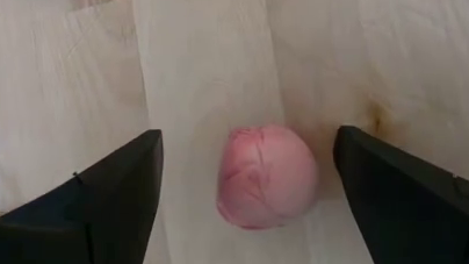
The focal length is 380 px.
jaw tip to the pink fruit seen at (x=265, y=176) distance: 0.014 meters
